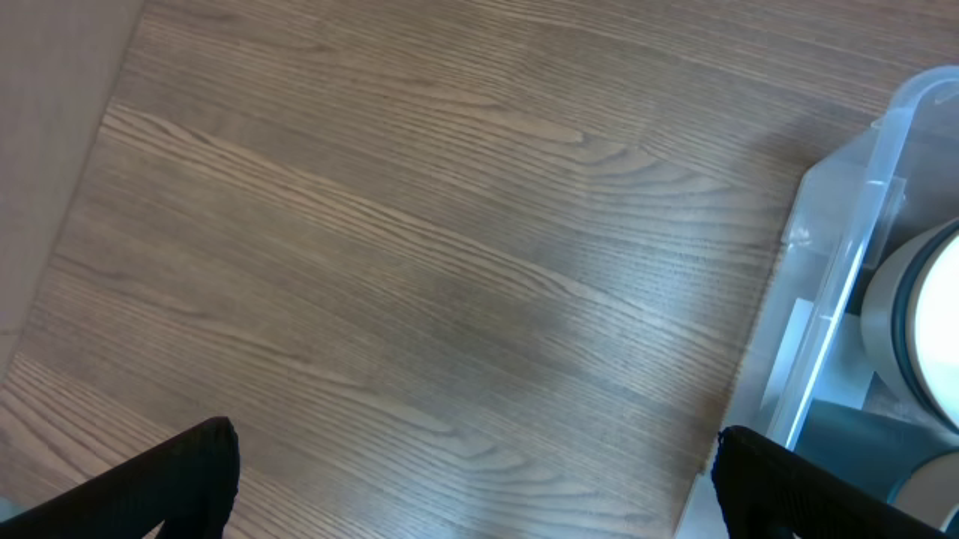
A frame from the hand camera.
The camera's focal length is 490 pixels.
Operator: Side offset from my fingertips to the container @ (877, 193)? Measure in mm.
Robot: The sideways correction needed to align the end effector with the container @ (877, 193) is 222 millimeters right.
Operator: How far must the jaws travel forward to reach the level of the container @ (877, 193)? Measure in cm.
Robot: To be level with the container @ (877, 193), the gripper must still advance 19 centimeters.
